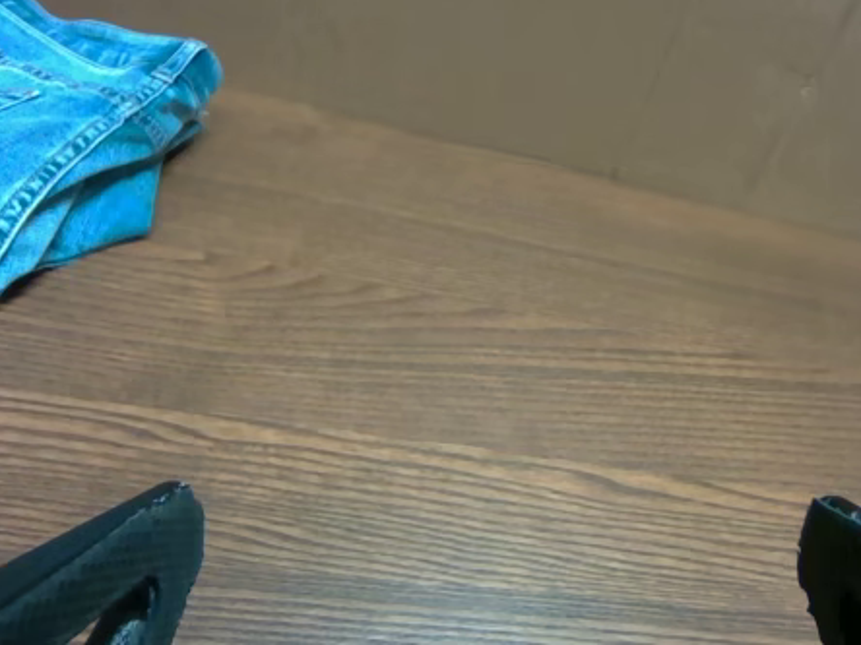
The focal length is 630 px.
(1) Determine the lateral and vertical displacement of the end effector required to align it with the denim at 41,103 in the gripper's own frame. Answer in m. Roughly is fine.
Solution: left: 0.26 m, then up: 0.02 m
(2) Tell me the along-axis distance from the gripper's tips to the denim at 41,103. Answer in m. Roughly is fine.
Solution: 0.28 m
